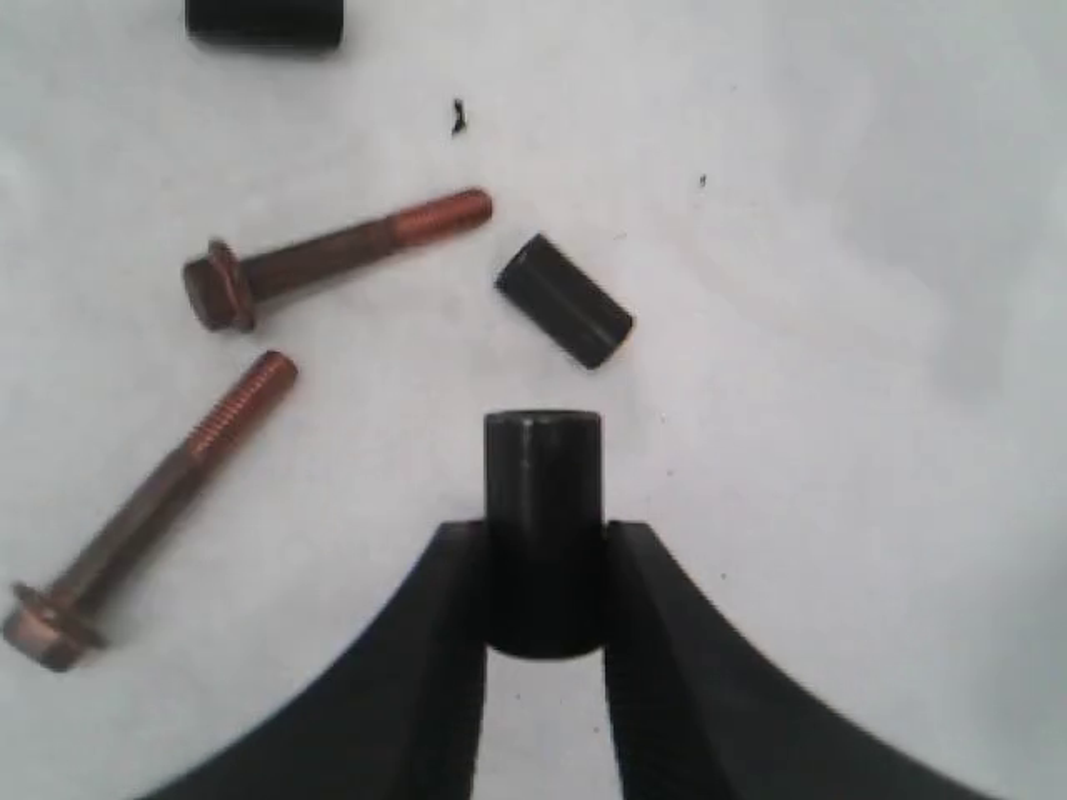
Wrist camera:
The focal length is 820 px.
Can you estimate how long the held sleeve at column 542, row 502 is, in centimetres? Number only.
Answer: 3.2
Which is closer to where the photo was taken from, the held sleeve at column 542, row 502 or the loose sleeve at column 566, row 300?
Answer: held sleeve
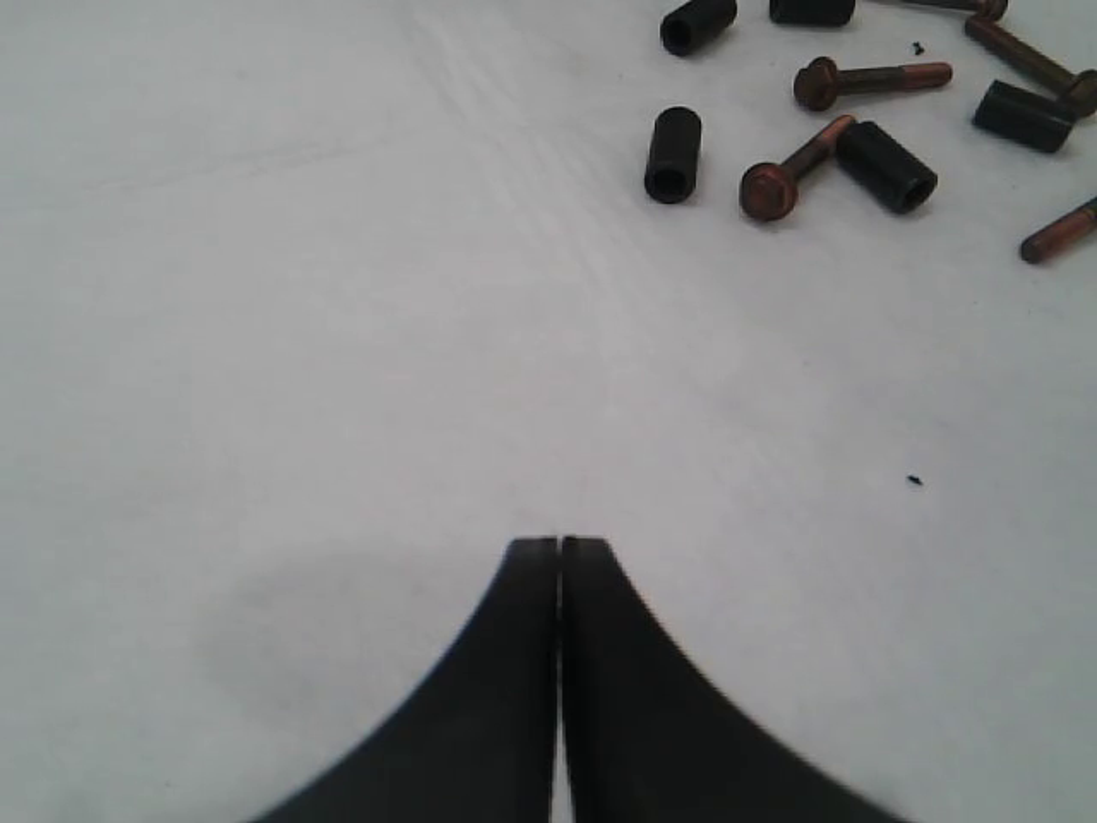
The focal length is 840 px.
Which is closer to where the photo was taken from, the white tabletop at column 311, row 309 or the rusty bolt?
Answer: white tabletop
